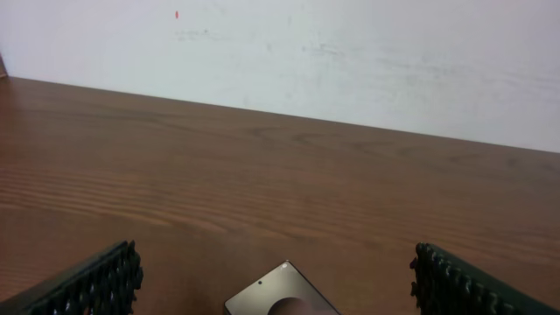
**Question:** Move the end effector until it points at the phone — how far in each direction, sideways and vertical?
1) right 0.001 m and up 0.151 m 2) right 0.001 m and down 0.151 m
**Answer:** 2

**Question:** Given the gripper's current pointing direction, how far ahead of the fingertips is the phone?
1) 0.105 m 2) 0.072 m
**Answer:** 1

